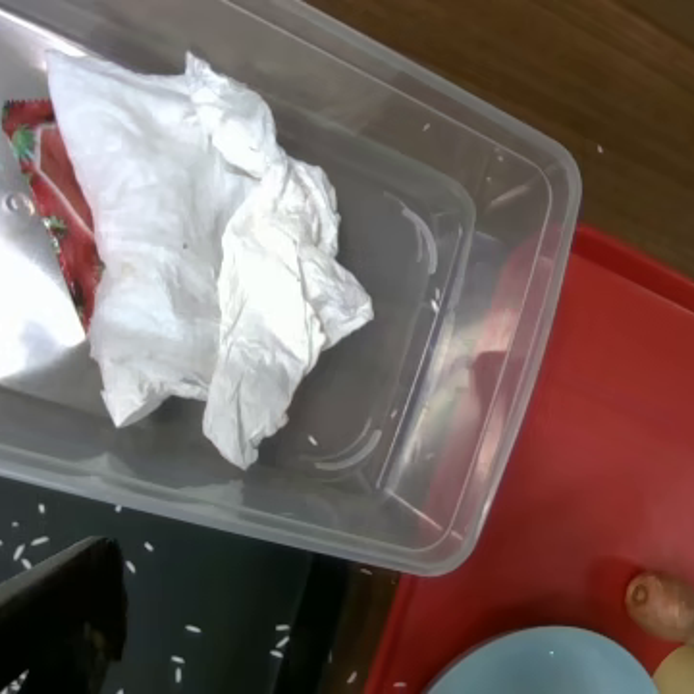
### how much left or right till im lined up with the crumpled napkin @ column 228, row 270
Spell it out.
Left four inches

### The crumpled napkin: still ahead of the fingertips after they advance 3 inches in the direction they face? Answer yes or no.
Yes

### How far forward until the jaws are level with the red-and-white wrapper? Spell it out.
Eight inches

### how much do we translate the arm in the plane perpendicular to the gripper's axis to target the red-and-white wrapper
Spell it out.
Left six inches / up one inch

